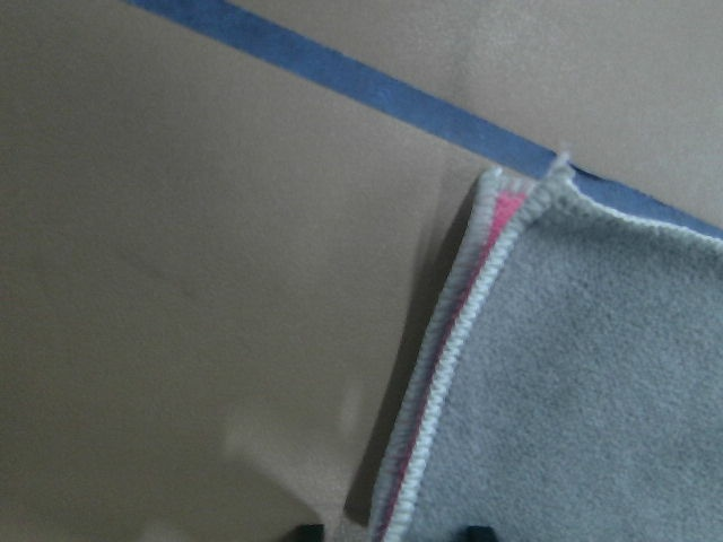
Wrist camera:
**Question:** Quick sanity check: pixel column 42, row 167 more than 8 centimeters out from the camera? Reply YES or NO.
**Answer:** YES

**Question:** Which is the closer of the two, pixel column 575, row 471 or pixel column 164, row 151?
**Answer:** pixel column 164, row 151

**Question:** Is the gap between the camera and pixel column 517, row 523 smaller than 40 centimeters? Reply YES or NO.
**Answer:** YES

**Question:** camera to pixel column 142, row 198 distance pls
In centimetres, please.
**Answer:** 13.2 centimeters

**Question:** Pixel column 272, row 426 is how far from the camera (centimetres)?
**Answer:** 14.7 centimeters

**Question:** What's the camera's distance to pixel column 487, row 355 (centimetres)?
**Answer:** 15.8 centimeters

